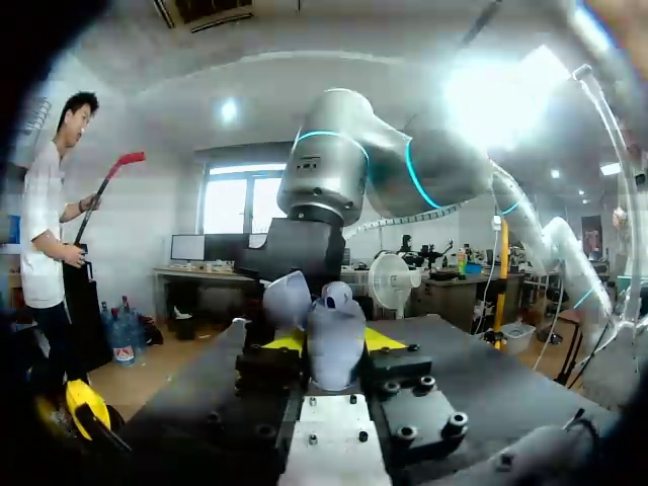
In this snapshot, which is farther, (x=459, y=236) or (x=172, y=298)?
(x=459, y=236)

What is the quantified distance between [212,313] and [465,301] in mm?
3053

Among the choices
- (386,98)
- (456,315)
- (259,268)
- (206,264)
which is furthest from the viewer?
(206,264)

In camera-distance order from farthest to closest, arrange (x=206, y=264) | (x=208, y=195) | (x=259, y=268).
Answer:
(x=208, y=195) > (x=206, y=264) > (x=259, y=268)

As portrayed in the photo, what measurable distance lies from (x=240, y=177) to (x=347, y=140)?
10.490 ft

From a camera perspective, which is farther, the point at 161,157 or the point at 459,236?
the point at 459,236

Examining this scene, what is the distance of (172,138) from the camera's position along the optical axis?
6.861 ft

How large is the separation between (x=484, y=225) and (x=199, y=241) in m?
4.13

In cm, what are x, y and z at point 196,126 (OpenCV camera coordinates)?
(-179.4, -159.8, 202.9)

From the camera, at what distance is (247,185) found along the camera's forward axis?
290.5cm

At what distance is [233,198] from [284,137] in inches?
46.11

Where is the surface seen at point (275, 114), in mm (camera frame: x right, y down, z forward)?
(-698, -1606, 2148)

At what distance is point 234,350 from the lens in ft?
1.36

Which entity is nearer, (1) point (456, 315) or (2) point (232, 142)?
(1) point (456, 315)

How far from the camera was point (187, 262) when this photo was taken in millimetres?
2289

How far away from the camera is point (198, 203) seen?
107.19 inches

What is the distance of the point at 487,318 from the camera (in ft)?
4.43

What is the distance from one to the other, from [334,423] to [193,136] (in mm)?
3335

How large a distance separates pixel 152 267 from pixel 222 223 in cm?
125.6

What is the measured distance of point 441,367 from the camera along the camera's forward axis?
33.6 cm

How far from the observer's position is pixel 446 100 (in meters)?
1.72

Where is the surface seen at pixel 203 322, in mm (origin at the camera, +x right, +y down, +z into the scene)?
(-1670, 955, 2234)

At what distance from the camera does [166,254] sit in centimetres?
223.7
